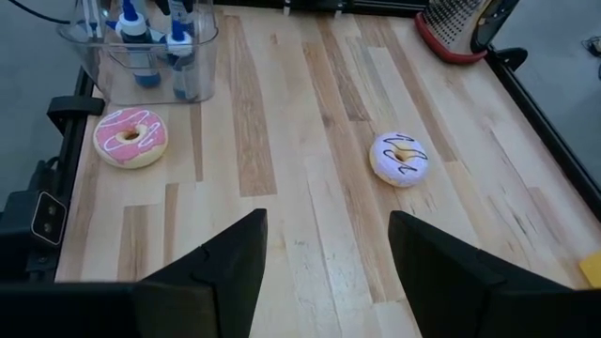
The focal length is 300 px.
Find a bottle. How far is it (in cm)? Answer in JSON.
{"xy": [182, 56], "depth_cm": 36.6}
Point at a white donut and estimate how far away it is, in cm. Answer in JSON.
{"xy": [397, 154], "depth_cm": 43.1}
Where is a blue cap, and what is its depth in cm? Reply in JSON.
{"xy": [130, 15], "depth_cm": 36.0}
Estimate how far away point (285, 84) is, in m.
0.496
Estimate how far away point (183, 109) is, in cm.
43.2
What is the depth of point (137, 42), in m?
0.379
